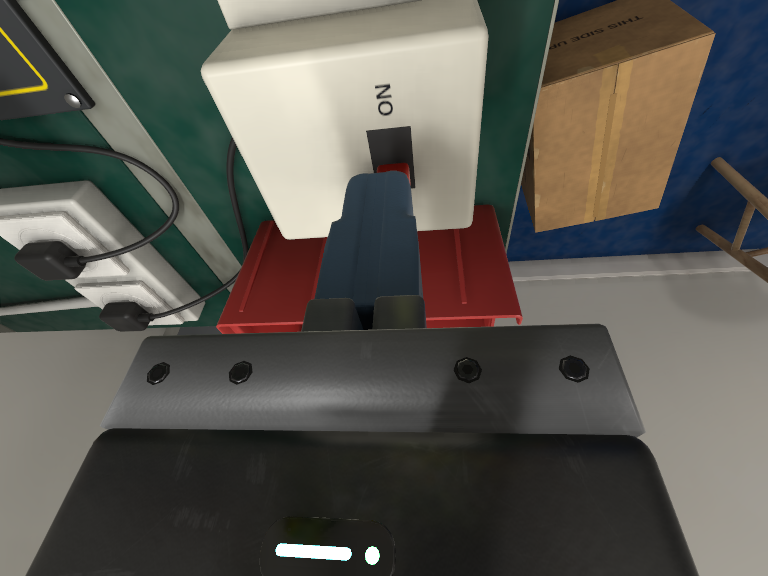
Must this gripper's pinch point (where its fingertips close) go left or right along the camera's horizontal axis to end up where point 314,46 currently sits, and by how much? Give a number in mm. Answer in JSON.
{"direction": "left", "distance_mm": 25}

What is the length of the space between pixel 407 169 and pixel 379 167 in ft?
0.040

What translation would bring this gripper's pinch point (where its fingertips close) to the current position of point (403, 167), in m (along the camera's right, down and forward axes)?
(0.008, -0.025, 0.020)

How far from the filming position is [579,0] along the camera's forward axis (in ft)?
2.595

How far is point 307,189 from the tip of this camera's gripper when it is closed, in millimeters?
57

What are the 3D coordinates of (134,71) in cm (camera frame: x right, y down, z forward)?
(-17.5, -15.2, 24.7)

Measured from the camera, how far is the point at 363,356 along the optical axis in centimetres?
6.7

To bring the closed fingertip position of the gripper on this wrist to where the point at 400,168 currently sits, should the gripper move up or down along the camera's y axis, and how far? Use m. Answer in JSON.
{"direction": "up", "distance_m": 0.024}

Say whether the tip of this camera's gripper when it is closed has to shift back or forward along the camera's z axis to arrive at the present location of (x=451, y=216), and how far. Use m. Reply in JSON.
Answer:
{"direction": "forward", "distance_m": 0.048}

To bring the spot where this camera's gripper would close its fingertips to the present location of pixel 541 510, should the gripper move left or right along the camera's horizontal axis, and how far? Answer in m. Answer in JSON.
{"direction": "right", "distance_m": 0.021}

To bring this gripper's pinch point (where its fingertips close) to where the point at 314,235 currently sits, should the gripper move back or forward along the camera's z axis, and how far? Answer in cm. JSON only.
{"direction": "forward", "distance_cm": 6.3}

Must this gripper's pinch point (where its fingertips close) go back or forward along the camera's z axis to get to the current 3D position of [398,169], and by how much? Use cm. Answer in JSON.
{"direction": "forward", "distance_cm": 2.0}

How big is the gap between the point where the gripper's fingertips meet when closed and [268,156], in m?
0.065

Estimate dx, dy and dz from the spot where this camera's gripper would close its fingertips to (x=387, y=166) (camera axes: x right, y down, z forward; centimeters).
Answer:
(0.1, -2.6, 2.2)

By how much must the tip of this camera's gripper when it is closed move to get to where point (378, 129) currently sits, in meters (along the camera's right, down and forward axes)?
(-0.003, -0.037, 0.013)

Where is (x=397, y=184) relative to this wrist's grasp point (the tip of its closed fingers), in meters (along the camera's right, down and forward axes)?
(0.004, -0.005, -0.021)

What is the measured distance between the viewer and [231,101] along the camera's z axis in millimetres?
135

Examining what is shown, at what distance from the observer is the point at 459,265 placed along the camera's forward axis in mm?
278
